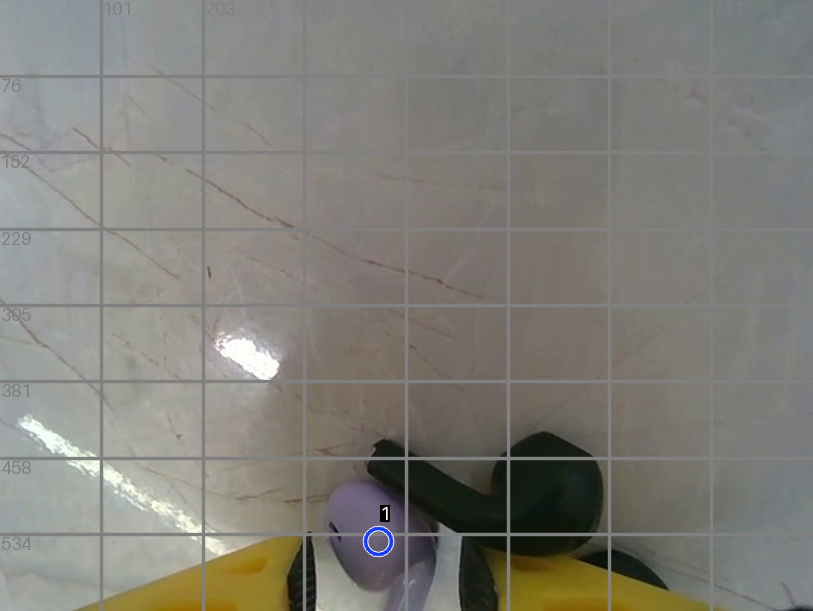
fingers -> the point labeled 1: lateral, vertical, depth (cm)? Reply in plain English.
Head 0.1 cm to the left, 0.9 cm up and 0.4 cm back.
